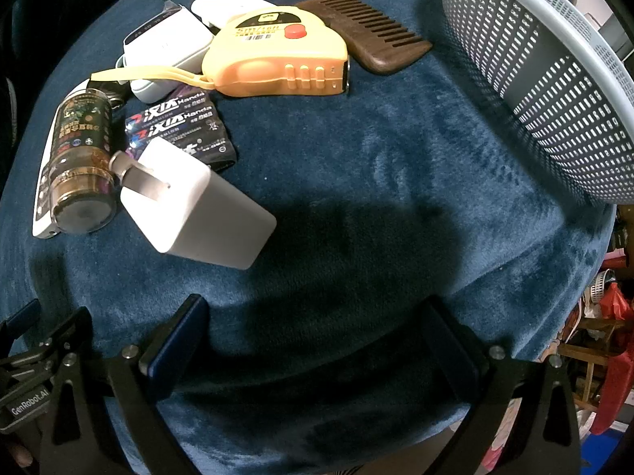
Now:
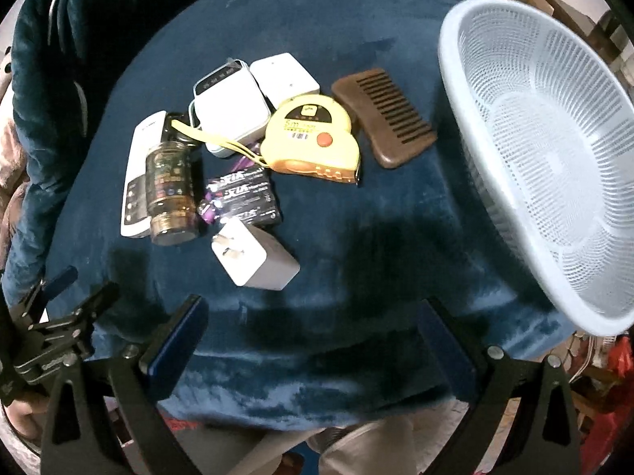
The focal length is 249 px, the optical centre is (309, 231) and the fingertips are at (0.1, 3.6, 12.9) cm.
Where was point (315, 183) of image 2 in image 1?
[284, 102]
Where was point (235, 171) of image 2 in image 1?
[166, 101]
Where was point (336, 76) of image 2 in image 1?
[295, 2]
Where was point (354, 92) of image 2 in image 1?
[320, 9]
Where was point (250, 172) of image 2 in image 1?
[187, 98]
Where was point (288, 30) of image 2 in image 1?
out of view
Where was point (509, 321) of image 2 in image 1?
[567, 250]
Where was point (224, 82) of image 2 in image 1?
[160, 24]
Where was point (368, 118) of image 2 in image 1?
[343, 27]
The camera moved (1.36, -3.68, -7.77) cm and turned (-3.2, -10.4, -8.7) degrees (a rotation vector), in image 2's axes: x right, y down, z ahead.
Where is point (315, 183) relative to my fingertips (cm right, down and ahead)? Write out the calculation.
Match in image 1: (284, 102)
Lens distortion: too large to triangulate
Depth by eye ≈ 19.1 cm
Right of the camera = (x − centre x) × depth / focal length = (315 − 309) × 19.1 / 249 = 0.5 cm
Down from the camera = (y − centre y) × depth / focal length = (183 − 231) × 19.1 / 249 = -3.7 cm
Offset = (right, down, depth) − fingertips = (0.5, -3.7, 19.1) − (0.1, 3.6, 12.9) = (0.4, -7.3, 6.2) cm
Between the fingers? no
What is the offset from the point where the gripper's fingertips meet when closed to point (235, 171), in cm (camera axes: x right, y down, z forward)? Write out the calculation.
Match in image 1: (166, 101)
Lens distortion: too large to triangulate
Depth by eye ≈ 19.0 cm
Right of the camera ≈ -5.9 cm
Down from the camera ≈ -4.9 cm
Offset = (right, down, depth) − fingertips = (-5.9, -4.9, 19.0) − (0.1, 3.6, 12.9) = (-6.0, -8.5, 6.1) cm
Between the fingers? no
